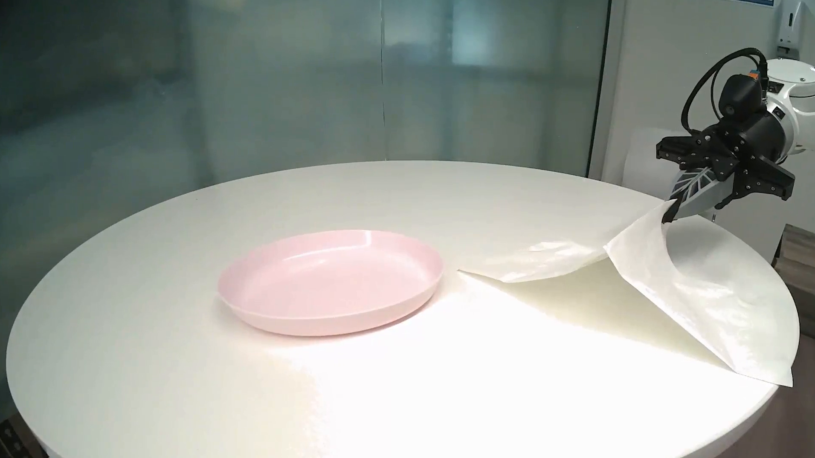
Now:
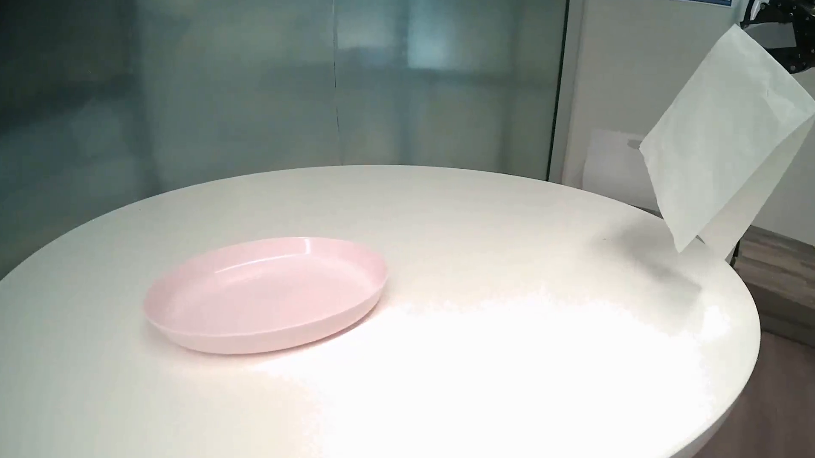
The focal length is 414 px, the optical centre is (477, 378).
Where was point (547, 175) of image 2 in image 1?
[587, 171]
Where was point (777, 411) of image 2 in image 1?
[813, 416]
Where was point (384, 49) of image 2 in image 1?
[428, 45]
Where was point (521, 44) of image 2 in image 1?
[563, 41]
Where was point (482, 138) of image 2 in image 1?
[523, 134]
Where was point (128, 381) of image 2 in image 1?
[204, 359]
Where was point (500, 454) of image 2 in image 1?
[551, 434]
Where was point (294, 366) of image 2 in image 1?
[359, 349]
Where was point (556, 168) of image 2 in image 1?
[596, 165]
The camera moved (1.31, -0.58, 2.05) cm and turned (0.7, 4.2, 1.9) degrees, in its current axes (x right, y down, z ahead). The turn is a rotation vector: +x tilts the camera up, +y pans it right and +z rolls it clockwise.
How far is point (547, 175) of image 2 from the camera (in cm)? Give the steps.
Same point in image 1: (587, 171)
Lens distortion: small
With the camera's turn undone = (587, 171) rotated by (-0.7, -4.2, -1.9) degrees = (548, 178)
Disparity in y = 178 − 175 = 3 px, too small to triangulate
Depth ≈ 207.8 cm
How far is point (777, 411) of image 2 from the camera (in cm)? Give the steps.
Same point in image 1: (813, 416)
Lens distortion: too large to triangulate
Depth ≈ 145.5 cm
